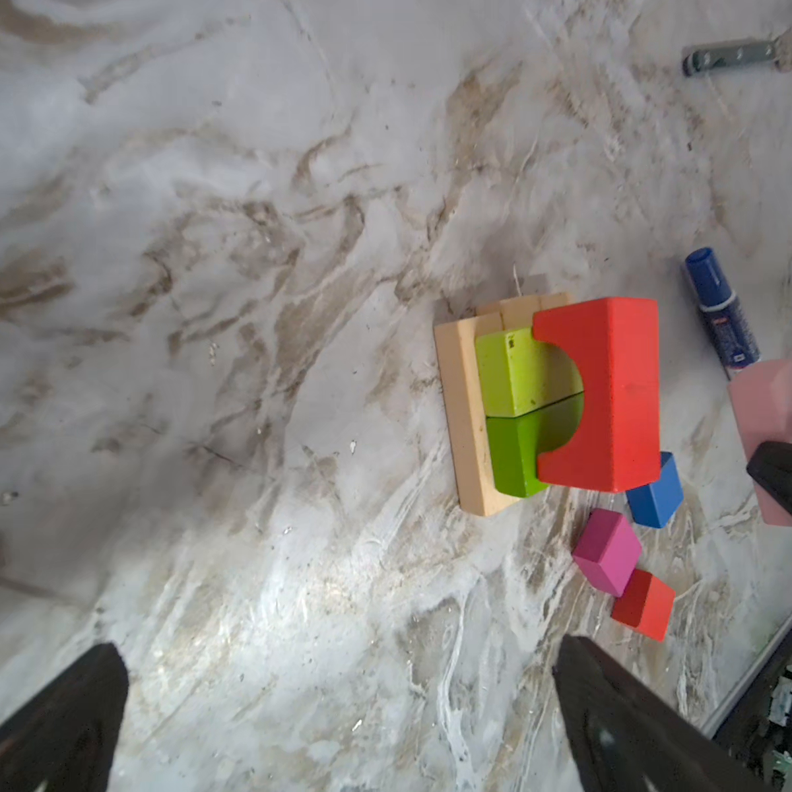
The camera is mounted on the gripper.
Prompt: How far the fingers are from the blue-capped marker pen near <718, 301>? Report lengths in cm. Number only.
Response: 32.3

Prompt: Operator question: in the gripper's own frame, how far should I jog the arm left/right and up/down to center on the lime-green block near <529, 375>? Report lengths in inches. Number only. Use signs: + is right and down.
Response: [2.8, -1.0]

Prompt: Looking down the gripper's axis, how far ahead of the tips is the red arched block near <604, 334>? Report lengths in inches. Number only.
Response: 3.0

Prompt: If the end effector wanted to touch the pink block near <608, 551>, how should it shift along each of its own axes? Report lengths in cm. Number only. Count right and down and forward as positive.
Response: [13.5, 7.0, 11.0]

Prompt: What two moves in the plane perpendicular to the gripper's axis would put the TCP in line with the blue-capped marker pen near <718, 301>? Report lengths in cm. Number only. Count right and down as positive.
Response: [23.9, -2.3]

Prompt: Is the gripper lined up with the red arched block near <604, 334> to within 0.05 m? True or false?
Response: false

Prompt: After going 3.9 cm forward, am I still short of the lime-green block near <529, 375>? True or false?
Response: true

